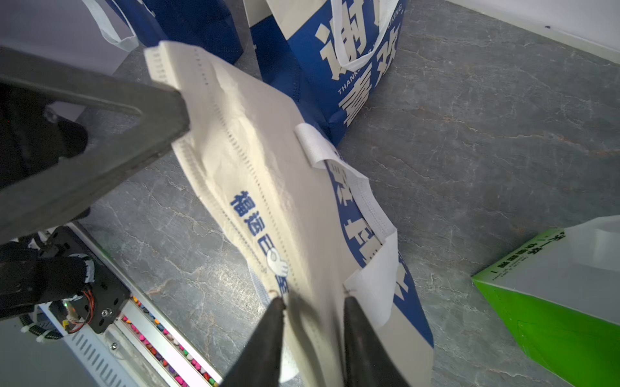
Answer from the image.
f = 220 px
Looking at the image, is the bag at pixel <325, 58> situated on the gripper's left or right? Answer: right
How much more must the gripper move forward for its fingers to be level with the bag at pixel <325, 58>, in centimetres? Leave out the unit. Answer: 19.5
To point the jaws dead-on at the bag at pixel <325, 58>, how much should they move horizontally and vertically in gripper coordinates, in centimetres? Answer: right 1.3 / up 9.9
